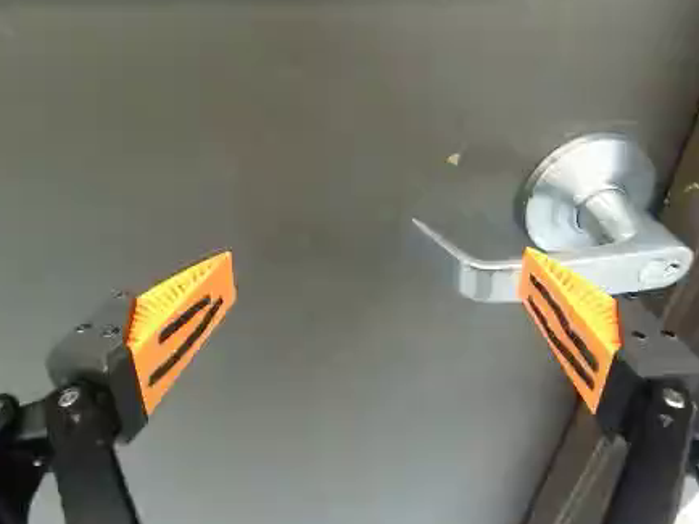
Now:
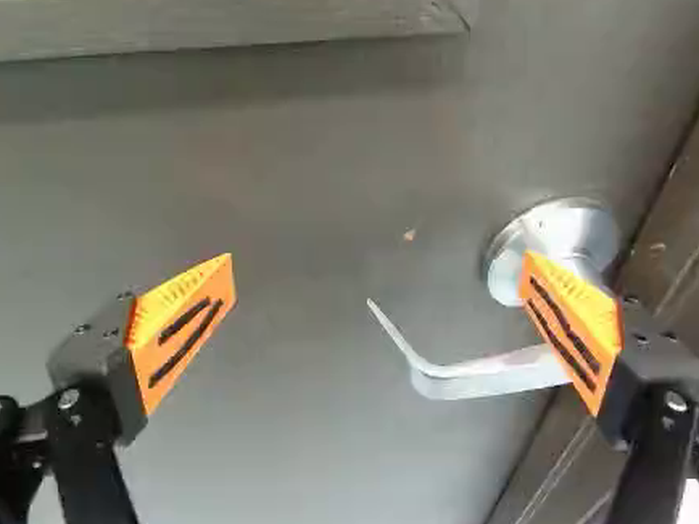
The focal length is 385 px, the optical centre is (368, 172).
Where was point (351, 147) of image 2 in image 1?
[408, 55]
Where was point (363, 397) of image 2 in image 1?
[393, 356]
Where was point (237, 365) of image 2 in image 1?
[275, 297]
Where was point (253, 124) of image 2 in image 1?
[324, 23]
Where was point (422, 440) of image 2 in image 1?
[448, 424]
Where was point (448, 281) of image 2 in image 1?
[486, 218]
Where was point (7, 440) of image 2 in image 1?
on the gripper
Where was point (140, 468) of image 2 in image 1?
[160, 425]
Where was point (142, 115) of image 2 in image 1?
[230, 4]
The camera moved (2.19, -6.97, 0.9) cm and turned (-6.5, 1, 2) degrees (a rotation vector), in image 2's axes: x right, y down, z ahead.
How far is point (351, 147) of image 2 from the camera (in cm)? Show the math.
Match in image 1: (408, 55)
Lens distortion: small
Without the rotation = (408, 55) rotated by (6.5, -1, -2) degrees = (398, 4)
Parallax in y = 4 - 147 = -143 px
Pixels from centre = 4 - 172 = -168 px
Depth = (focal length * move down - pixels from centre * move ahead) / parallax = (385 * (-6.97) - (-168) * 0.9) / (-143) = (-2683.45 - (-151.2)) / (-143) = -2532.25 / (-143) = 17.7 cm
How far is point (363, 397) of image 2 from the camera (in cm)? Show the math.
Match in image 1: (393, 356)
Lens distortion: small
Without the rotation = (393, 356) rotated by (6.5, -1, -2) degrees = (391, 304)
Parallax in y = 304 - 397 = -93 px
Pixels from centre = 304 - 172 = 132 px
Depth = (focal length * move down - pixels from centre * move ahead) / parallax = (385 * (-6.97) - 132 * 0.9) / (-93) = (-2683.45 - 118.8) / (-93) = -2802.25 / (-93) = 30.1 cm
